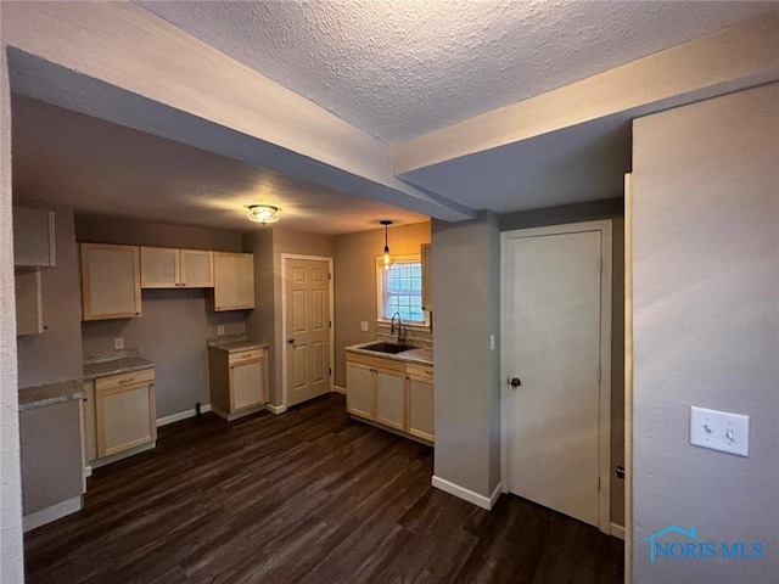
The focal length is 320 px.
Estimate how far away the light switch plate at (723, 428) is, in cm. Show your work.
Edge pixels: (689, 426), (749, 436)
Physical size ~ 18.9 cm
Apparent size = sqrt((749 - 689)**2 + (436 - 426)**2) = 61 px
Distance = focal length * physical size / apparent size = 320 * 18.9 / 61 = 99.1 cm
